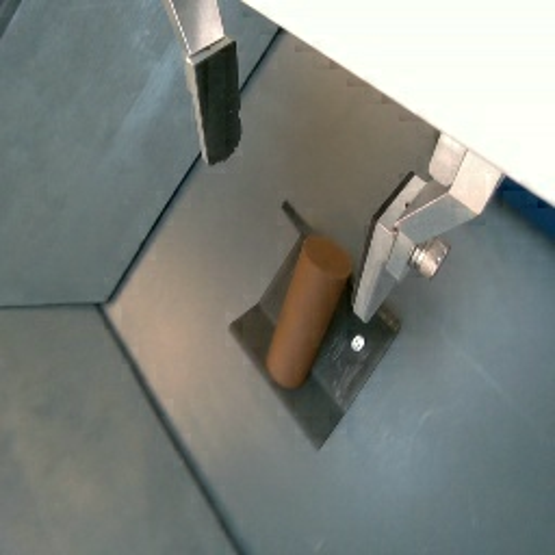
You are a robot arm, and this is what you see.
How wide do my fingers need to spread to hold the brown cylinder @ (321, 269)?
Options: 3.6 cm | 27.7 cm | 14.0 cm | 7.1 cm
3.6 cm
